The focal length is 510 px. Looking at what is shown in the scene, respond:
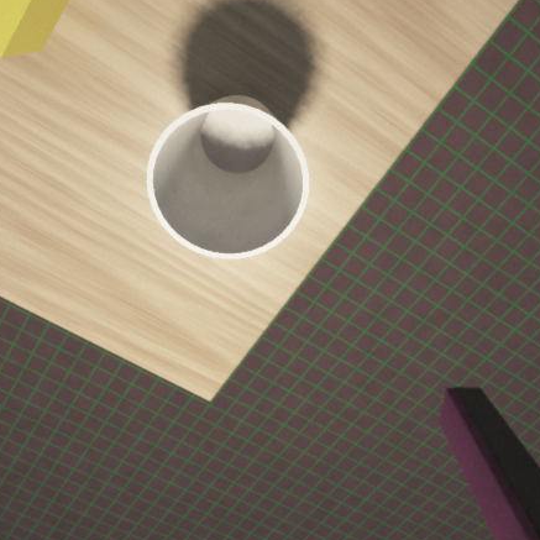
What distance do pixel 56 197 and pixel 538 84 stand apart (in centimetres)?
104.8

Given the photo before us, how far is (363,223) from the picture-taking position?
3.929 ft

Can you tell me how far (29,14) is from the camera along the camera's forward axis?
0.271m

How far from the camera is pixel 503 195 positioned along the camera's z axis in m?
1.173

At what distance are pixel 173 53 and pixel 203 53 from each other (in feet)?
0.064

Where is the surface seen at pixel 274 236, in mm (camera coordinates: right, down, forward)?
(2, -18, 269)

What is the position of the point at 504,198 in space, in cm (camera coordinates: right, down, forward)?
(53.3, -16.4, 117.5)

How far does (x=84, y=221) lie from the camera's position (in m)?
0.381

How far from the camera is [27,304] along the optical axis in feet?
1.354

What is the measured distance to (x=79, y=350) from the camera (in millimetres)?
1348

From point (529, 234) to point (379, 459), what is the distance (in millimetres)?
763

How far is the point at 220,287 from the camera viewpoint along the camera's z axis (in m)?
0.408

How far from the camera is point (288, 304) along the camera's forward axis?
1.294 metres

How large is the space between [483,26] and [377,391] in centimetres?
120.7
